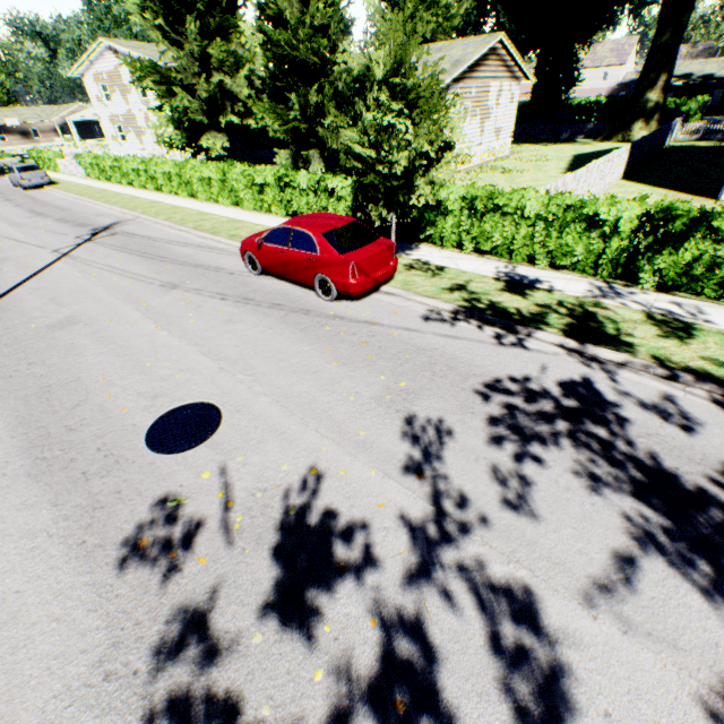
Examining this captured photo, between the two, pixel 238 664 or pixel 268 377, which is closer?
pixel 238 664

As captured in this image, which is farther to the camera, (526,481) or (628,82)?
(628,82)

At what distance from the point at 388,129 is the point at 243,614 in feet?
29.2

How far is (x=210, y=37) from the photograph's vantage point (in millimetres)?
24516

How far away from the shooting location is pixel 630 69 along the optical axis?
76000mm

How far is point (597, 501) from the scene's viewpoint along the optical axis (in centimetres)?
423

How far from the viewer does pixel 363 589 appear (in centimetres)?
360

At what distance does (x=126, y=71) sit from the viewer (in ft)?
115

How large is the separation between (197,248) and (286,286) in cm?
556

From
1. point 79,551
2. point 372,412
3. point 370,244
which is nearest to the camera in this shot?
point 79,551

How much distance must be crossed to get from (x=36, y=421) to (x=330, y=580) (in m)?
5.68

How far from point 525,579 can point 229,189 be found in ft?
62.8

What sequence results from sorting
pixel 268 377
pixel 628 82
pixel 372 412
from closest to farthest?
pixel 372 412, pixel 268 377, pixel 628 82

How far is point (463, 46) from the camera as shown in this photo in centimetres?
2130

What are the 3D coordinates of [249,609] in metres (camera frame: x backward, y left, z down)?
(-3.53, 1.10, 2.41)

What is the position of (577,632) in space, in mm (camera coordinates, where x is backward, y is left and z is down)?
(-3219, -1916, 2409)

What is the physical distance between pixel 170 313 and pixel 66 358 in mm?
2274

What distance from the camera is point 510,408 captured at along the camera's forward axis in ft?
18.3

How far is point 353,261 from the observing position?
26.2 feet

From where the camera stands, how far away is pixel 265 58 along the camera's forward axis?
20641mm

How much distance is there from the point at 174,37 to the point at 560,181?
27.3m

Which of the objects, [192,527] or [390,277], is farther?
[390,277]

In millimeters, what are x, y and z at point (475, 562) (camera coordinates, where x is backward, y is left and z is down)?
(-3750, -1178, 2080)
